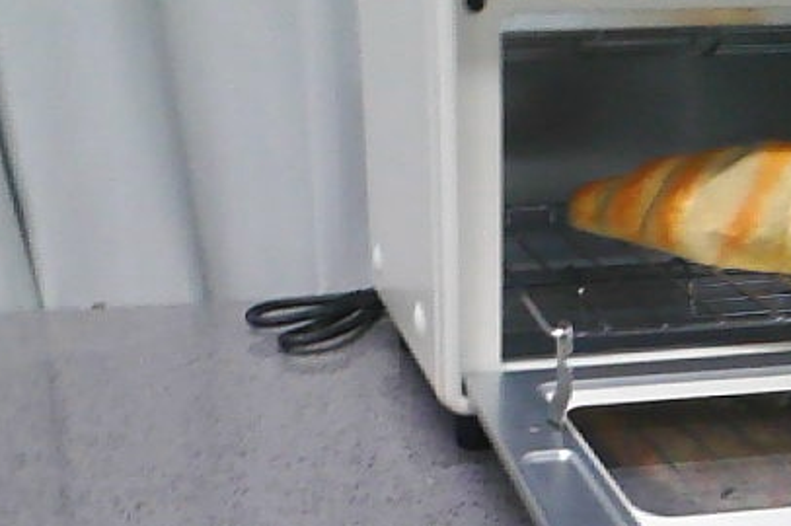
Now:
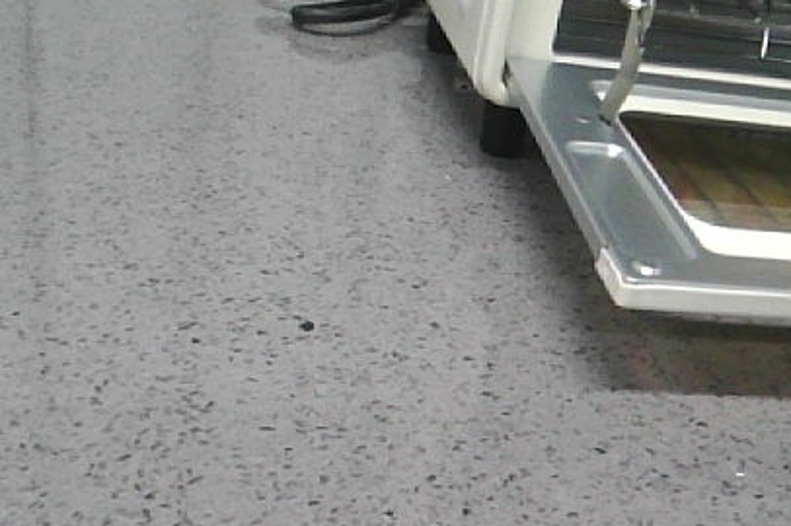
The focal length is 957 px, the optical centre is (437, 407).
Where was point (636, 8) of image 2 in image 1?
[558, 336]
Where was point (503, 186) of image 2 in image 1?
[481, 480]
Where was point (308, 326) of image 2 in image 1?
out of view
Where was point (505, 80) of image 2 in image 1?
[465, 395]
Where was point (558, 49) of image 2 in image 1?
[506, 358]
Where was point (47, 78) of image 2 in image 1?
[72, 448]
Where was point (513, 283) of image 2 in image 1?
out of view
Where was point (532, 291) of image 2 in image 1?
out of view
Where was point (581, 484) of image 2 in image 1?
out of view
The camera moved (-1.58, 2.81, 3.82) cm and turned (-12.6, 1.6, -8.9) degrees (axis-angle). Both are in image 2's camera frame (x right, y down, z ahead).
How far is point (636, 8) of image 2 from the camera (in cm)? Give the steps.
Same point in image 1: (558, 336)
Lens distortion: small
Without the rotation = (558, 336) rotated by (12.6, -1.6, 8.9) degrees = (562, 137)
Parallax in y = 137 − 8 = 129 px
Pixels from centre = 137 − 407 = -270 px
Depth = (focal length × move down − pixels from centre × move ahead) / parallax = (957 × 2.81 − (-270) × 3.82) / 129 = (2689.17 − (-1031.4)) / 129 = 3720.57 / 129 = 28.8 cm
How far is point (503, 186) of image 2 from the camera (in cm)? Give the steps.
Same point in image 1: (481, 480)
Lens distortion: small
Without the rotation = (481, 480) rotated by (12.6, -1.6, 8.9) degrees = (459, 273)
Parallax in y = 273 − 186 = 87 px
Pixels from centre = 273 − 407 = -134 px
Depth = (focal length × move down − pixels from centre × move ahead) / parallax = (957 × 2.81 − (-134) × 3.82) / 87 = (2689.17 − (-511.88)) / 87 = 3201.05 / 87 = 36.8 cm
